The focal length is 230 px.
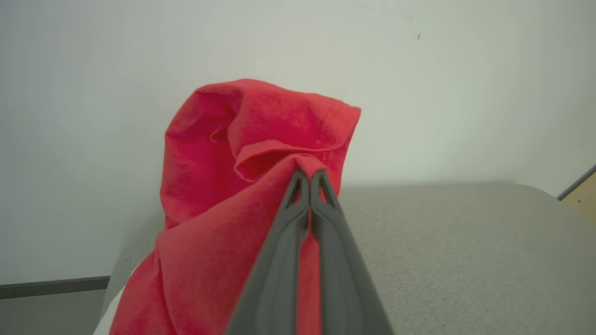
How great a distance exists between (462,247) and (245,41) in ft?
1.31

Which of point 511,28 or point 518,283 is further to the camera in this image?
point 511,28

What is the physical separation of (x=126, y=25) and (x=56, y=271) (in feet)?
1.66

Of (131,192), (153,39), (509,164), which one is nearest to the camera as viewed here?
(153,39)

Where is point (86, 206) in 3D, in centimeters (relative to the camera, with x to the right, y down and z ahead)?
(-34.3, 6.7, 36.3)

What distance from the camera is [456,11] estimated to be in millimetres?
314

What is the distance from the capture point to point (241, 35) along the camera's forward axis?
0.23 meters

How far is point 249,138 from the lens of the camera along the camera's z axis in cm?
13.2

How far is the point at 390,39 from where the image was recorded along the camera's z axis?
0.28 m

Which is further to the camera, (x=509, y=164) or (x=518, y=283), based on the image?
(x=509, y=164)

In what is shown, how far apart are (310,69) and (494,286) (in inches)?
14.20

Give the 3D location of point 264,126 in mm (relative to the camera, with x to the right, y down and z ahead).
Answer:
(-19, -22, 130)

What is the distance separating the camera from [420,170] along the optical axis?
443 millimetres

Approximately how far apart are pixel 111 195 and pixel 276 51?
0.34 m

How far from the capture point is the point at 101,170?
0.32 metres

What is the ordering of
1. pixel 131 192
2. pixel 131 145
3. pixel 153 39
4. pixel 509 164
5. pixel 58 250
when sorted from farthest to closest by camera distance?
pixel 509 164
pixel 58 250
pixel 131 192
pixel 131 145
pixel 153 39

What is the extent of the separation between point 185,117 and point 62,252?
50.4cm

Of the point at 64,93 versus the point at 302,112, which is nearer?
the point at 302,112

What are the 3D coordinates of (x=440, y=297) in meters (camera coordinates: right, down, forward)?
(0.169, 0.156, 0.267)

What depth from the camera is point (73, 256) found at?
1.406 ft

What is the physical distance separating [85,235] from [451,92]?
2.236 feet

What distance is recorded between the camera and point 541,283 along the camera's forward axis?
0.994 feet

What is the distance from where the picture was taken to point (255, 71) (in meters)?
0.26
